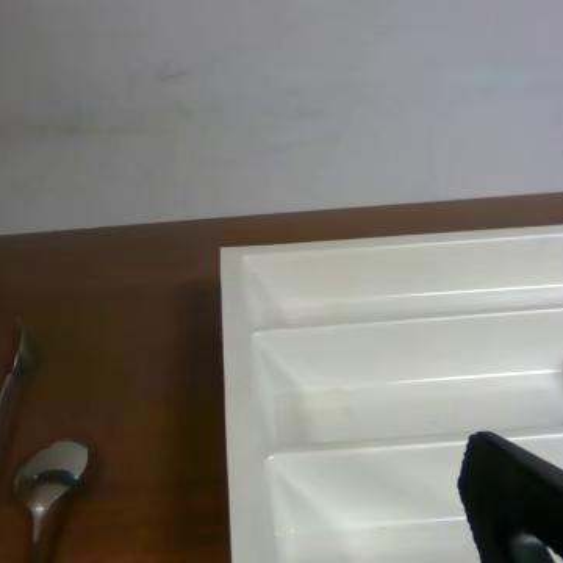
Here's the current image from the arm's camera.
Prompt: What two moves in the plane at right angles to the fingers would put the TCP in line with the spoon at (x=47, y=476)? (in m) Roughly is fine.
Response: Left 0.11 m / down 0.16 m.

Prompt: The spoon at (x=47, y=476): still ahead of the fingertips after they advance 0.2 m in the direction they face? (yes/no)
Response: No.

